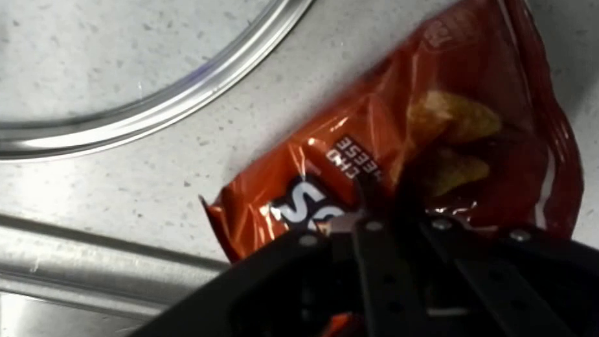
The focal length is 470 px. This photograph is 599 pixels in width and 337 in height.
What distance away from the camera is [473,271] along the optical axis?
0.098m

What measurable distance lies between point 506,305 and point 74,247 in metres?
0.193

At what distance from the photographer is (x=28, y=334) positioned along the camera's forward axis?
419 mm

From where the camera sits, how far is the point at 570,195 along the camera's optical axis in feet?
0.504

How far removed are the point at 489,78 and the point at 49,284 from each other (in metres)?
0.215

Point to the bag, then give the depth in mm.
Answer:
[381,115], 149 mm

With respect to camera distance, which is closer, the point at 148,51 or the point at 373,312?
the point at 373,312

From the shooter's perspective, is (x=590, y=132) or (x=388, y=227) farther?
(x=590, y=132)

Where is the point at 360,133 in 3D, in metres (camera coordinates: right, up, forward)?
(0.020, 0.011, 0.153)

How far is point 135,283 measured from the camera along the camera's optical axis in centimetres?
23.2

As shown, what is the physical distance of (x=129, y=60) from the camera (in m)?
0.176

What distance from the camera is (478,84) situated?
14.9 centimetres

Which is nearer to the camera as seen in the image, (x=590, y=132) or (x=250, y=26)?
(x=250, y=26)

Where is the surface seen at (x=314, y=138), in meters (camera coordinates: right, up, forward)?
(0.005, 0.010, 0.162)

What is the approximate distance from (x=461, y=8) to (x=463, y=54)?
0.017 metres

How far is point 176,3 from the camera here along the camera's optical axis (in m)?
0.166

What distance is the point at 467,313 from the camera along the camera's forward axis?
95 mm

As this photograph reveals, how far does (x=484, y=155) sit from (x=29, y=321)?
1.360ft
